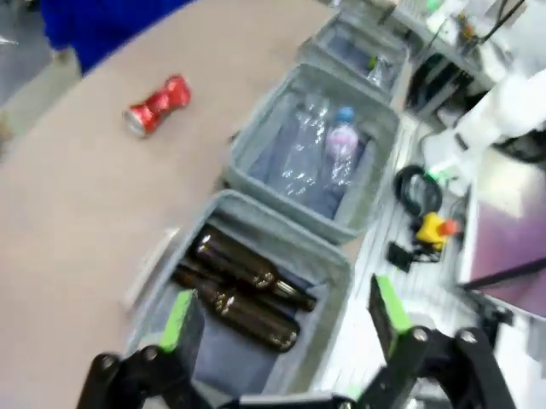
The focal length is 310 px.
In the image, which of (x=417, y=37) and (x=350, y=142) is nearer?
(x=350, y=142)

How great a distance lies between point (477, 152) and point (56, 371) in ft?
3.390

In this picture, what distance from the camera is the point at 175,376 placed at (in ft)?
0.284

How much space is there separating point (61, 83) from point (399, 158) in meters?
1.717

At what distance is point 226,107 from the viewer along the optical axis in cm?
54.3

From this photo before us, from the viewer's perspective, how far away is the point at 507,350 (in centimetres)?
59.8

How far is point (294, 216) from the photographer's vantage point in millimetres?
416

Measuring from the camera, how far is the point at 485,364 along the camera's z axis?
0.230 feet

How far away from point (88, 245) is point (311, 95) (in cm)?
48.6

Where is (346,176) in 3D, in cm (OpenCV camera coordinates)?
(13.2, -5.8, 54.2)

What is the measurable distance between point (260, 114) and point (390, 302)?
39.4 centimetres

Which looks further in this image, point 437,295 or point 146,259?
point 437,295

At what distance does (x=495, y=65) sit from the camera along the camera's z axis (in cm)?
148.7

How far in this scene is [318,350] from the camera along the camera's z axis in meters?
0.384

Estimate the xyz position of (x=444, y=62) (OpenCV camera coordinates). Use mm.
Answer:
(1222, -1050, 1805)

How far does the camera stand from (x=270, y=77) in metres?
0.609

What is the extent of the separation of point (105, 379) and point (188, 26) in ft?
2.338

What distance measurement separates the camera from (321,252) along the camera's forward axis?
42.7cm

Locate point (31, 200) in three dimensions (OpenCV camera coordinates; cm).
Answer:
(-37.1, -1.3, 37.1)

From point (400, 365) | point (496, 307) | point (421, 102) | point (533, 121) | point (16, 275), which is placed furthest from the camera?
point (421, 102)

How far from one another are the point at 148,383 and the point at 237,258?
31.8cm

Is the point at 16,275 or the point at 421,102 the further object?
the point at 421,102

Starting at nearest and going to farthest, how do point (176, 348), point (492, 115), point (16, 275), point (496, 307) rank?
point (176, 348)
point (16, 275)
point (492, 115)
point (496, 307)
